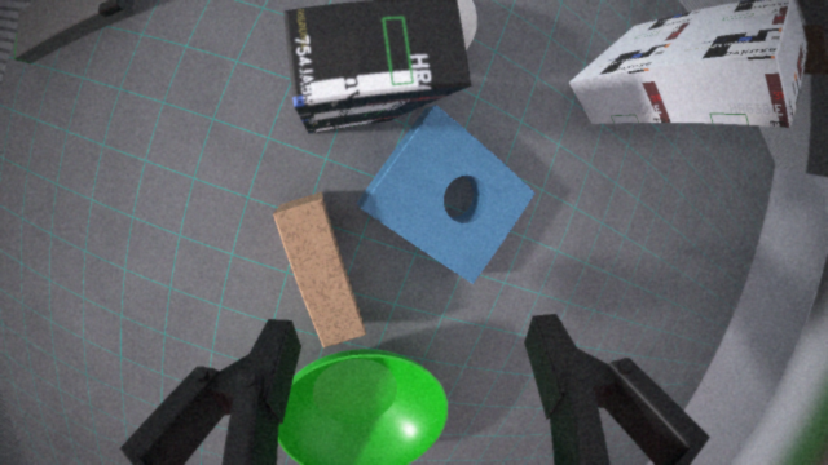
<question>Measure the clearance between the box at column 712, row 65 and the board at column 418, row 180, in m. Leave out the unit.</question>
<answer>0.067</answer>
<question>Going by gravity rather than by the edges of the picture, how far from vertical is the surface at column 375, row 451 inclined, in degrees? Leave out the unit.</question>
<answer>35</answer>
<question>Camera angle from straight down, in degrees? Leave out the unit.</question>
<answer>20</answer>
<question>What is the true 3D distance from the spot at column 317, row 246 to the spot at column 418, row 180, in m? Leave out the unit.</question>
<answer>0.051</answer>
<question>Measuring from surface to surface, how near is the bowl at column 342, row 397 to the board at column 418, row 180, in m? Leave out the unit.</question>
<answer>0.047</answer>
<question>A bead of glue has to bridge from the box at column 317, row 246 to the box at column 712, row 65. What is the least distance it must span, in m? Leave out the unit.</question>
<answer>0.151</answer>
